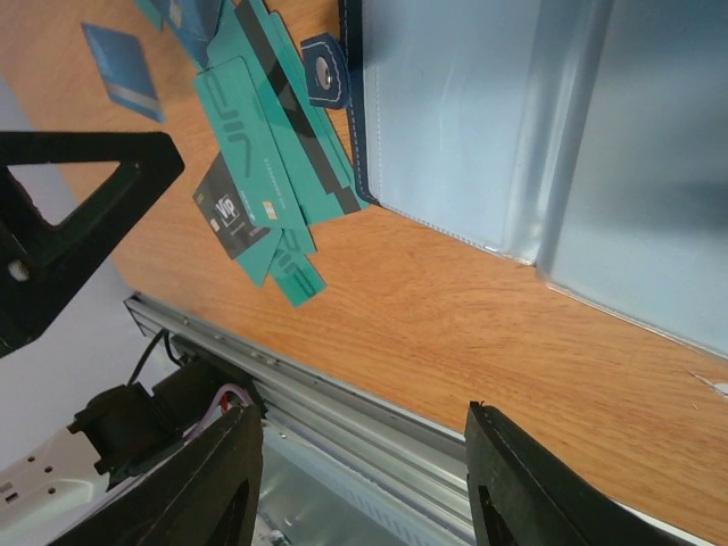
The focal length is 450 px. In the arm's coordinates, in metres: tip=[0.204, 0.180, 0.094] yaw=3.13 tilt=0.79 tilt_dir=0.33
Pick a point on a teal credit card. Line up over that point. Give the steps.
Teal credit card: pixel (225, 91)
Spot straight below the gripper: (534, 265)
Offset right in the picture ≈ -0.171 m
Offset up in the picture ≈ 0.014 m
Picture right, in the arm's axes = (cos(yaw), sin(yaw)) = (cos(3.13), sin(3.13)) = (-1.000, 0.012)
Picture up, in the arm's axes = (-sin(yaw), cos(yaw)) = (-0.012, -1.000)
Move = offset right · picture right + offset up · picture up = -0.171 · (-1.000, 0.012) + 0.014 · (-0.012, -1.000) = (0.171, -0.016) m
New position = tip + move = (0.204, 0.180) + (0.171, -0.016) = (0.375, 0.164) m
Distance to move = √(0.171² + (-0.016)²) = 0.172 m
Already lined up (within 0.02 m)? 0.172 ≥ 0.02, so no
